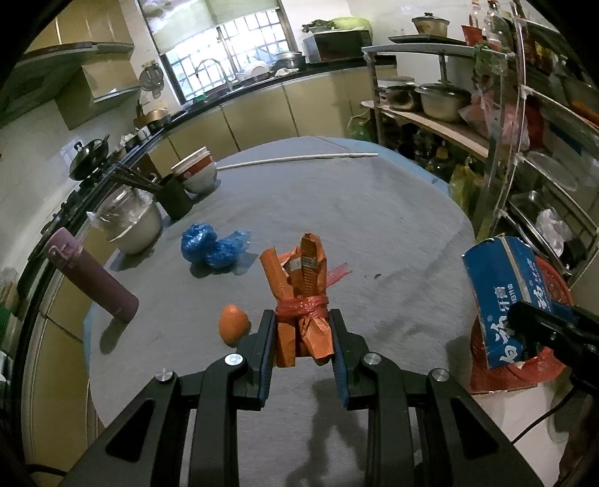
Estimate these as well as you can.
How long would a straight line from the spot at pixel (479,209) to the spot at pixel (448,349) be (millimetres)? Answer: 553 mm
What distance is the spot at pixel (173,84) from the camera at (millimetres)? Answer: 1397 mm
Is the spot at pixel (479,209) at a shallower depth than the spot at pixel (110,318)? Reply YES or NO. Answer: NO
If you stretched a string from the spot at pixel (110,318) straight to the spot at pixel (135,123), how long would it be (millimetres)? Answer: 1876 mm
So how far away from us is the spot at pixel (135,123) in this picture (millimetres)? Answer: 1339 mm
